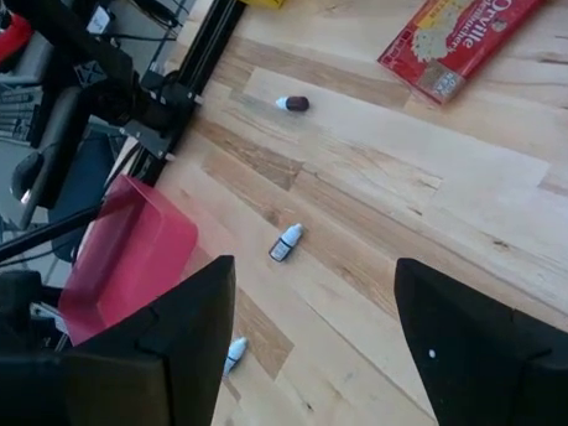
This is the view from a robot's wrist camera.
Could you estimate how far the bottle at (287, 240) is from the gripper's fingertips in each direction? Please give signed x, y, z in cm, where the axes are x right, y forward, z up.
(-0.2, 33.7, -2.1)
Suppose the fingertips of the gripper sit at the origin. Along the camera axes, x right, y forward, z up, where is the red food packet, in cm?
(16.9, 26.6, 19.9)
